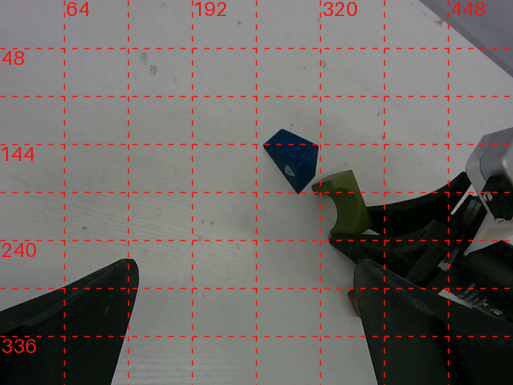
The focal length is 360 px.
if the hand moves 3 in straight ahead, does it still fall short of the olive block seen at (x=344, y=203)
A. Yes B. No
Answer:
A.
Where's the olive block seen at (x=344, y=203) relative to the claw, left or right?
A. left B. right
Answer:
B.
